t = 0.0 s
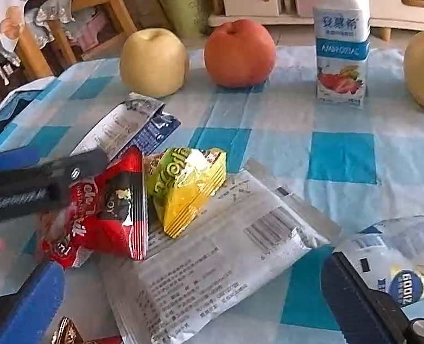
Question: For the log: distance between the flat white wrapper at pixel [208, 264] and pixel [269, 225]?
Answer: Measured in 3D, the distance from the flat white wrapper at pixel [208, 264] to pixel [269, 225] is 44 mm.

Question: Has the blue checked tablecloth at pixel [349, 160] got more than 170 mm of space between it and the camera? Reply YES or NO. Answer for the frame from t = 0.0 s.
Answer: YES

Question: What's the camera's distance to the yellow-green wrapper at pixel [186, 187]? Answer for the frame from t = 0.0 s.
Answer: The distance between the lens and the yellow-green wrapper at pixel [186, 187] is 219 mm.

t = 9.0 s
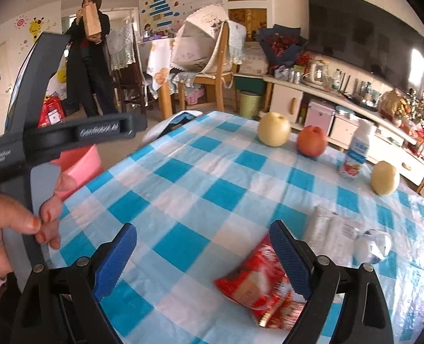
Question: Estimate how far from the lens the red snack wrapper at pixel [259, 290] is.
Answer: From the look of it, the red snack wrapper at pixel [259, 290] is 148 mm from the camera.

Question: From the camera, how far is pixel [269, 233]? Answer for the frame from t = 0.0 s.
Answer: The picture puts pixel [269, 233] at a depth of 195 mm.

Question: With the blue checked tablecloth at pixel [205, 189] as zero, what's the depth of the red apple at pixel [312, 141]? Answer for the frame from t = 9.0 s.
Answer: From the camera, the red apple at pixel [312, 141] is more distant than the blue checked tablecloth at pixel [205, 189] by 53 mm.

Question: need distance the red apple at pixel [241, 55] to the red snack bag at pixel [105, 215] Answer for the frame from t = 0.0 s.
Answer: Measured in 3D, the distance from the red apple at pixel [241, 55] to the red snack bag at pixel [105, 215] is 207 mm.

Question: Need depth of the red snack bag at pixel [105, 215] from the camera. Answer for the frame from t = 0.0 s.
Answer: Relative to the camera, the red snack bag at pixel [105, 215] sits at a depth of 204 mm.

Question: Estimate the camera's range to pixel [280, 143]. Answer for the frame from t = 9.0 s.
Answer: From the lens, pixel [280, 143] is about 387 mm away.

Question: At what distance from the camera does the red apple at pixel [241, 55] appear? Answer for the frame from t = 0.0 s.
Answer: The distance between the lens and the red apple at pixel [241, 55] is 316 mm.

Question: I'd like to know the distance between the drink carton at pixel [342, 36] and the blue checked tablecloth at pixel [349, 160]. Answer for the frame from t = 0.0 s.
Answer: The real-world distance between the drink carton at pixel [342, 36] and the blue checked tablecloth at pixel [349, 160] is approximately 104 mm.

